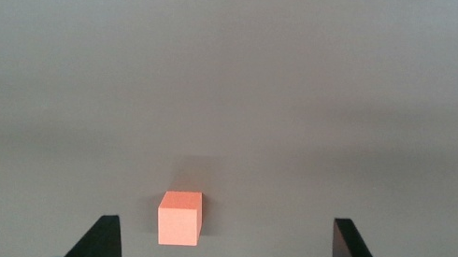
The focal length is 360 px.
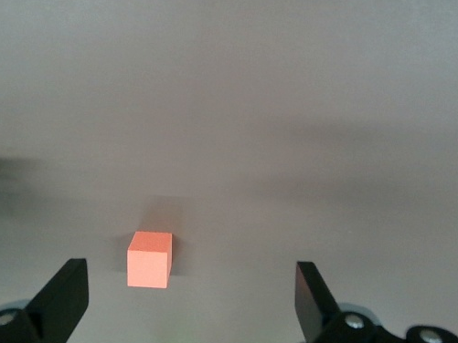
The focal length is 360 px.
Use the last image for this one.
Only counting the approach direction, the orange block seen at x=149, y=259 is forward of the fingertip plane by 13.8 in.
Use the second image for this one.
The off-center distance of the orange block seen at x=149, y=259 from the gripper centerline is 3.5 in left.
